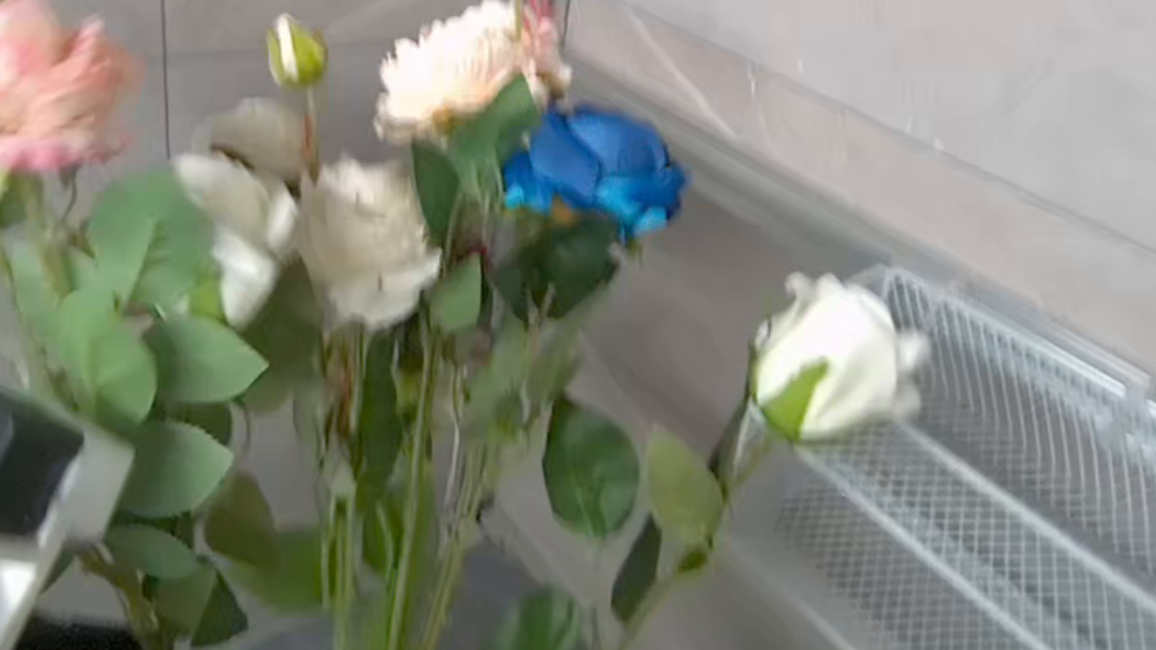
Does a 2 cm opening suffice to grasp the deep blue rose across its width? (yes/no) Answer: no
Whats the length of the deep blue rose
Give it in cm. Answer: approximately 6.7 cm
